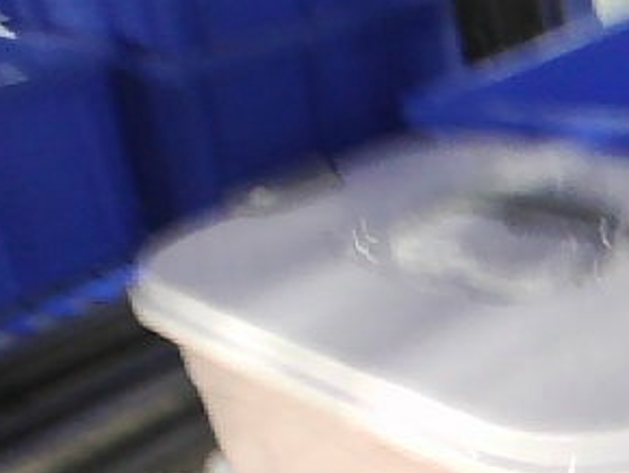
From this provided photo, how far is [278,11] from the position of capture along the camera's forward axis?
838 mm

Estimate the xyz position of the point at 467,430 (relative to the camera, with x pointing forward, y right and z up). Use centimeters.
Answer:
(33.4, 4.8, -6.1)

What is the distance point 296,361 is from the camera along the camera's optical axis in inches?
15.93

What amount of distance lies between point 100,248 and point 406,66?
29.0 centimetres

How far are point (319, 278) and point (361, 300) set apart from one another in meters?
0.032

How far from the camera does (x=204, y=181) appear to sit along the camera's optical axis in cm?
82.9

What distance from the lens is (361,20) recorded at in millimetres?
872

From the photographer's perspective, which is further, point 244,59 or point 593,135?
point 244,59

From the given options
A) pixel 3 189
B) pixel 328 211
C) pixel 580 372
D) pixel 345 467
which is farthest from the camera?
pixel 3 189

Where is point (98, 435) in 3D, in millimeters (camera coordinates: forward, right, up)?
(660, -131, -121)

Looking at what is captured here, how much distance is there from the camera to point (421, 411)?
1.146 ft

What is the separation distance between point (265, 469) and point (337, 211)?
0.416 ft

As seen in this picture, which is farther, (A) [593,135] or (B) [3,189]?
(B) [3,189]

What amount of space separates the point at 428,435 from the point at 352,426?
0.050 m

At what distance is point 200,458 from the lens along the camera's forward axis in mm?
662

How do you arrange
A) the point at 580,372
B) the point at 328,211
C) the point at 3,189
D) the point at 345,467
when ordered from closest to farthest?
the point at 580,372, the point at 345,467, the point at 328,211, the point at 3,189

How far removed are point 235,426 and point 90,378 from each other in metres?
0.261

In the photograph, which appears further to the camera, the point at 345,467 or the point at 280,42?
the point at 280,42

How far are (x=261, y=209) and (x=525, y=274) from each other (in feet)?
0.555

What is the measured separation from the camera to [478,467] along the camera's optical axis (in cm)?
33.3

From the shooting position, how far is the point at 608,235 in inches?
17.12

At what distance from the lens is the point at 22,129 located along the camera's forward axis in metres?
0.794

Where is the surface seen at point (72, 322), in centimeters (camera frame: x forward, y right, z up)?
(77.7, -17.1, -6.2)
